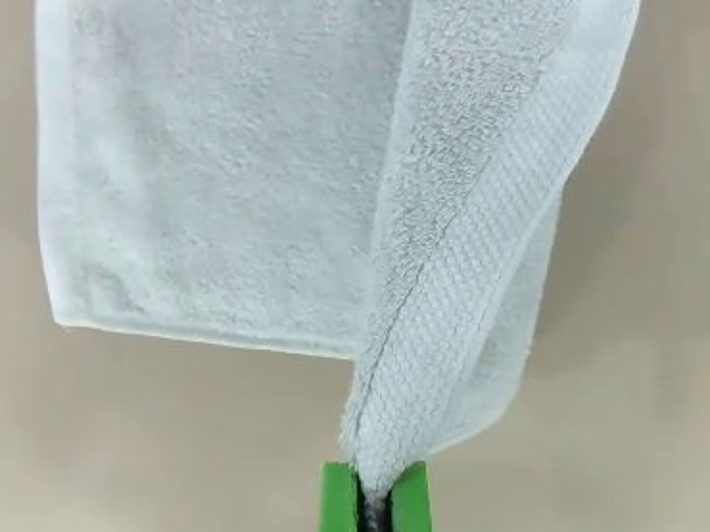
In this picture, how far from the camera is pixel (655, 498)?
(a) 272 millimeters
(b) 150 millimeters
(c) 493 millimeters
a

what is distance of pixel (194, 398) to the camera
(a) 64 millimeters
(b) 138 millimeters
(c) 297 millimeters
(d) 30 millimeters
c

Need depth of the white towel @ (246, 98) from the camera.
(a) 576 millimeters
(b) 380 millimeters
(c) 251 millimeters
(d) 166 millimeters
c

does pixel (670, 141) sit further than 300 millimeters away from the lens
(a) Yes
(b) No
b

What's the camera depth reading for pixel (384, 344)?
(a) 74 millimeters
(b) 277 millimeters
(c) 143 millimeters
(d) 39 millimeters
c

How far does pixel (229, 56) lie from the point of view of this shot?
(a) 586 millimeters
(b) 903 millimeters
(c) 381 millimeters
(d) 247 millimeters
d

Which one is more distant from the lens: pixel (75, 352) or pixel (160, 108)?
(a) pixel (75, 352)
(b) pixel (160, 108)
a

